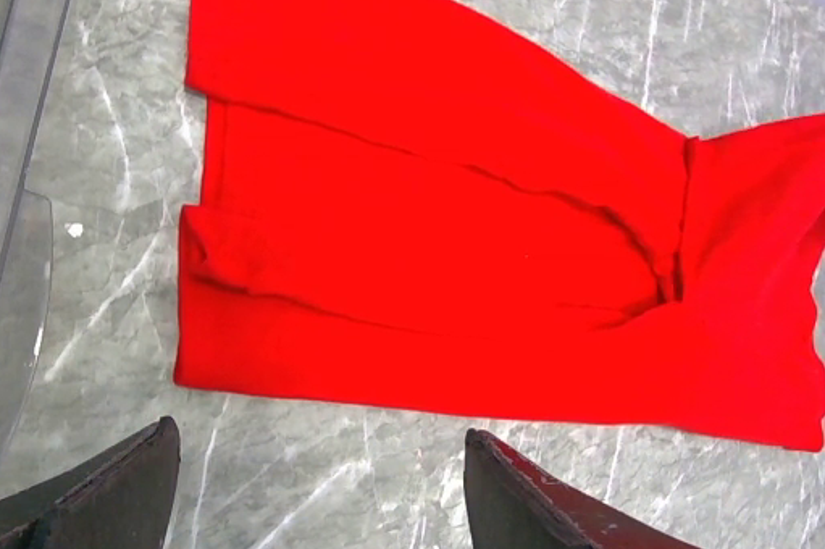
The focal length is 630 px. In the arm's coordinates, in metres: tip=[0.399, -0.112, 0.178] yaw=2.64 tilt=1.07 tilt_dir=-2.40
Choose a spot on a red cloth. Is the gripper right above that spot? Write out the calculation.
Red cloth: at (438, 225)
Where the gripper would land: (151, 431)
Gap right in the image ≈ 0.158 m
Gap up in the image ≈ 0.122 m
Image right, in the arm's axes = (cos(yaw), sin(yaw)) = (cos(2.64), sin(2.64)) = (-0.877, 0.481)
Image up, in the arm's axes = (-sin(yaw), cos(yaw)) = (-0.481, -0.877)
Move = gap right × image right + gap up × image up = 0.158 × (-0.877, 0.481) + 0.122 × (-0.481, -0.877) = (-0.197, -0.031) m
Goal = tip + move = (0.399, -0.112) + (-0.197, -0.031) = (0.202, -0.143) m
Length of the move = √((-0.197)² + (-0.031)²) = 0.199 m
Lined up (within 0.02 m)? 0.199 ≥ 0.02, so no
